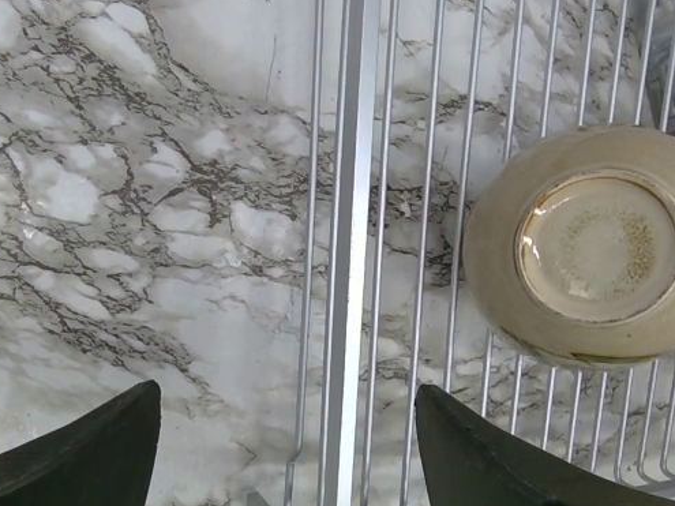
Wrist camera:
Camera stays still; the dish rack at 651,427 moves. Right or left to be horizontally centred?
Left.
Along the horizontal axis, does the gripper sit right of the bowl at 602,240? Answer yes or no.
No.
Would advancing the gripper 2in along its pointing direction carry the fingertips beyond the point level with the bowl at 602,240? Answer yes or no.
No.
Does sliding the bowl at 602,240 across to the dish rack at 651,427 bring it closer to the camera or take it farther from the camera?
Farther.
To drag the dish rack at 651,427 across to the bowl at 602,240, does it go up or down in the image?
Up.
